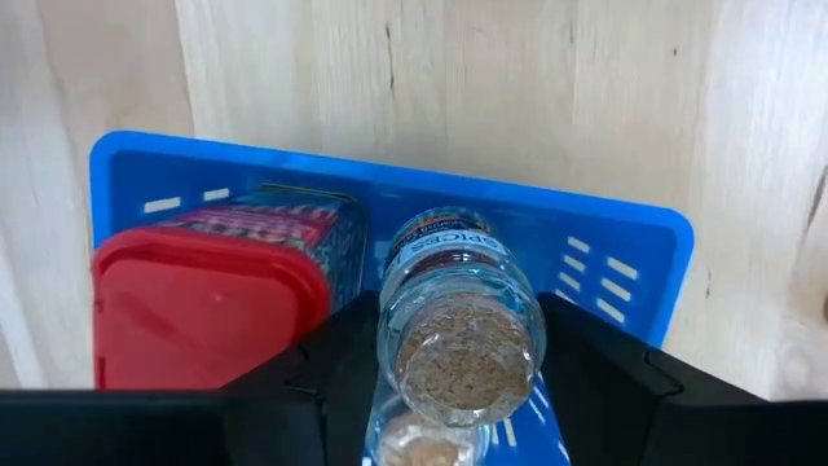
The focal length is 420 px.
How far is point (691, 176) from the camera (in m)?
0.159
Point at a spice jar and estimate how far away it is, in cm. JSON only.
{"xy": [461, 334], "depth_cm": 8.2}
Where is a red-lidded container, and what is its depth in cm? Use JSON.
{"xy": [225, 278], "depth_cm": 8.0}
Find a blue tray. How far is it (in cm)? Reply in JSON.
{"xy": [176, 168], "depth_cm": 10.5}
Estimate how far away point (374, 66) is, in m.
0.150
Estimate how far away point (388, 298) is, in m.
0.095
